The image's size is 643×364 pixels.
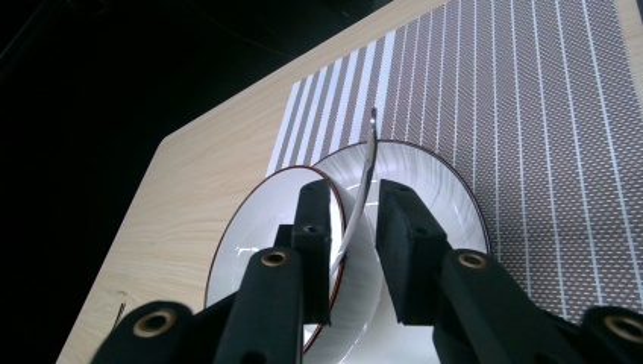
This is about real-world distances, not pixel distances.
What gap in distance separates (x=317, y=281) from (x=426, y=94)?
0.710 feet

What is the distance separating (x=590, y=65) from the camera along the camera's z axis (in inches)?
7.14

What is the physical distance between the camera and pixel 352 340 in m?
0.150

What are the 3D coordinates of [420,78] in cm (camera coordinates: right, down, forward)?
(8.2, -8.5, 26.9)

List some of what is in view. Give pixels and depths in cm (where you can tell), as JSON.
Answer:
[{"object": "striped placemat", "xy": [533, 114], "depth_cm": 19.1}, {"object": "white plate", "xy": [443, 182], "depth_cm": 18.5}, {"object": "metal spoon", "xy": [370, 167]}, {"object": "white bowl", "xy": [260, 228], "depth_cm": 22.0}]

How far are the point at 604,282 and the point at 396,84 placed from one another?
20.2 centimetres

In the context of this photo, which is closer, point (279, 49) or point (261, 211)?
point (261, 211)

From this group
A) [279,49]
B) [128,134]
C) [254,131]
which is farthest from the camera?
[279,49]

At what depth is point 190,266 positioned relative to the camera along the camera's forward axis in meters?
0.397

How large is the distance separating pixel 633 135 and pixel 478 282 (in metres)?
0.155

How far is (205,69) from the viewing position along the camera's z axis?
1.459 m

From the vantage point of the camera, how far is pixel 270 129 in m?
0.411

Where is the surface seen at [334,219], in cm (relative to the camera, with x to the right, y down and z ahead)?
(0.6, 1.7, 15.0)

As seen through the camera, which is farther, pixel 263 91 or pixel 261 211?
pixel 263 91

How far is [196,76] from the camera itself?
4.677 ft

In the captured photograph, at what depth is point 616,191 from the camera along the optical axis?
14.9 centimetres

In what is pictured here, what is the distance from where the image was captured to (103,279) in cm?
60.9

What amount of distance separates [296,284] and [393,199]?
0.137 feet
